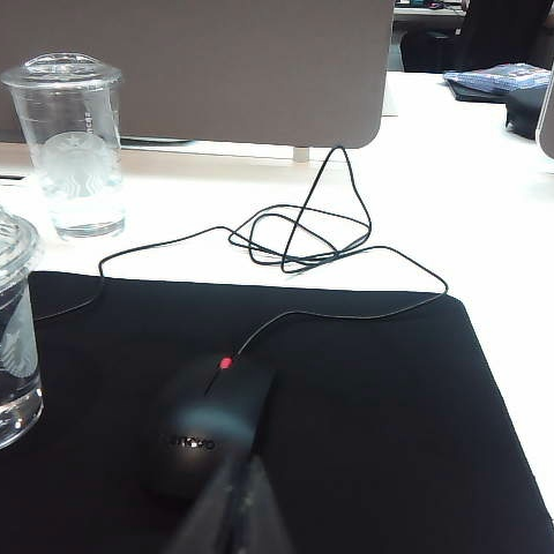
<question>How much jaw opening does the black mouse require?
A) 6 cm B) 9 cm</question>
<answer>A</answer>
